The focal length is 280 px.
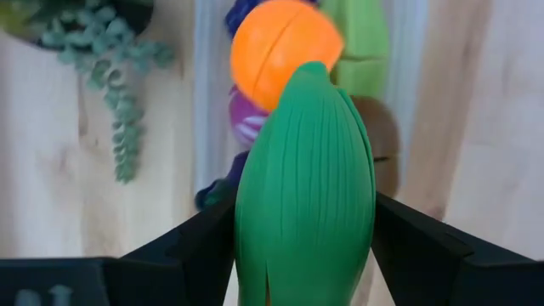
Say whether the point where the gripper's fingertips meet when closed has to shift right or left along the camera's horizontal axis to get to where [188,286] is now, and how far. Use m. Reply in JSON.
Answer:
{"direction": "left", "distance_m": 0.029}

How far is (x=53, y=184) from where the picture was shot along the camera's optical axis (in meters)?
0.25

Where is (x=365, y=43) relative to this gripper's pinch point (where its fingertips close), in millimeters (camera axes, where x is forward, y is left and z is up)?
(47, -41, 83)

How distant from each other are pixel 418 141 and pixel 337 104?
0.14m

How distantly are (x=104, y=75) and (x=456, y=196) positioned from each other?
0.898ft

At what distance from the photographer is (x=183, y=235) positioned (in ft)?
0.23

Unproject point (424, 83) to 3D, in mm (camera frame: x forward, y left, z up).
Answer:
(194, -106, 51)

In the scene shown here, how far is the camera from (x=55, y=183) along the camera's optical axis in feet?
0.82

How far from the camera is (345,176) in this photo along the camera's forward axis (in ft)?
0.25

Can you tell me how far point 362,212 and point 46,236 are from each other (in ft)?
1.02

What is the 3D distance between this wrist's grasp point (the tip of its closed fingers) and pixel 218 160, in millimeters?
129

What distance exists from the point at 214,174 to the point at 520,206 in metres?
0.23

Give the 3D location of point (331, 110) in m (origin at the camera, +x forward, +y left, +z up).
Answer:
(0.082, -0.017, 0.014)

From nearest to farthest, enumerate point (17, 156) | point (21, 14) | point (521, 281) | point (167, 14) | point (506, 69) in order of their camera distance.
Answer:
point (521, 281) < point (21, 14) < point (506, 69) < point (167, 14) < point (17, 156)

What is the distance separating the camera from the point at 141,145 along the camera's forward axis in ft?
0.76

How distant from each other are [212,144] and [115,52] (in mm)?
91

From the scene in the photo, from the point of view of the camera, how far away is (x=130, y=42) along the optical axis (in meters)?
0.17

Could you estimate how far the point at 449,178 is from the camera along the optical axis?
0.20 meters

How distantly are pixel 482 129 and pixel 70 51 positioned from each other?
0.28 metres

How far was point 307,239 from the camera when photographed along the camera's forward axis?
0.07 m

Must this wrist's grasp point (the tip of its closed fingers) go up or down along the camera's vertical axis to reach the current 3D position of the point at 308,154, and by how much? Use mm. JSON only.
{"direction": "up", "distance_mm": 19}

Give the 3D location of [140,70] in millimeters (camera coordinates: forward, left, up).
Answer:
(176, 87, 55)

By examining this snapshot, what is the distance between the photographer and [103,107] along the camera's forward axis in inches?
9.09

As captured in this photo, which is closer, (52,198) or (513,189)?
(513,189)

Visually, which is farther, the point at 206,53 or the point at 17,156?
the point at 17,156

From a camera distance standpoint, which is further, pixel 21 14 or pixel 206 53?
pixel 206 53

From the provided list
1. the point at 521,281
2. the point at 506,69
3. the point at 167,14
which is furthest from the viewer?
the point at 167,14
